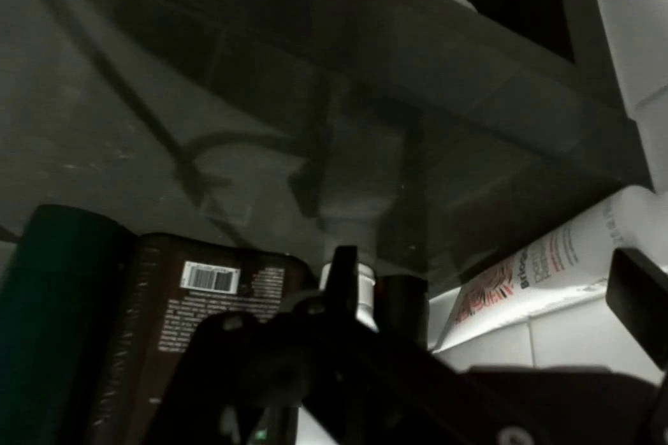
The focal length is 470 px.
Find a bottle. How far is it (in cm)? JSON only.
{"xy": [552, 277], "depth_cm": 18.1}
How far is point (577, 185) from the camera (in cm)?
17.0
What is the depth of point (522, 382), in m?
0.09
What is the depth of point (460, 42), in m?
0.15
